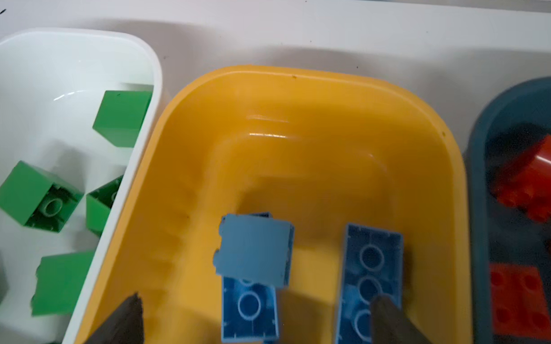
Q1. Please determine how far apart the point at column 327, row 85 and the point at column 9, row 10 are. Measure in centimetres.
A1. 38.7 centimetres

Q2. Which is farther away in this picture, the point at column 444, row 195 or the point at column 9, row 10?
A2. the point at column 9, row 10

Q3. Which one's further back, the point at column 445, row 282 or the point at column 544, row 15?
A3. the point at column 544, row 15

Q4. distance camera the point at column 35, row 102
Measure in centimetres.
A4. 24.9 centimetres

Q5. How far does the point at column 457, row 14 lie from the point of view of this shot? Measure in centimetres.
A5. 25.3 centimetres

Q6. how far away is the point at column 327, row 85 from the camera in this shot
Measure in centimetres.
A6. 17.3 centimetres

